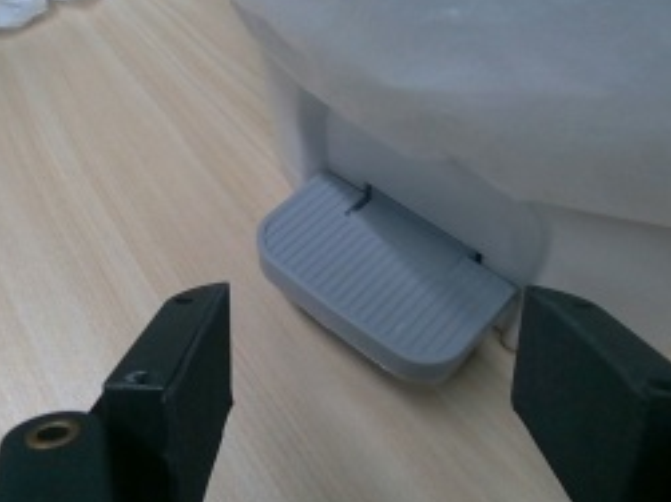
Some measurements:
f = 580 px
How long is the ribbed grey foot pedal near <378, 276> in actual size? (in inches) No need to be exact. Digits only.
3

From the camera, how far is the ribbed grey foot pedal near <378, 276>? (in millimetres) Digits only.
156

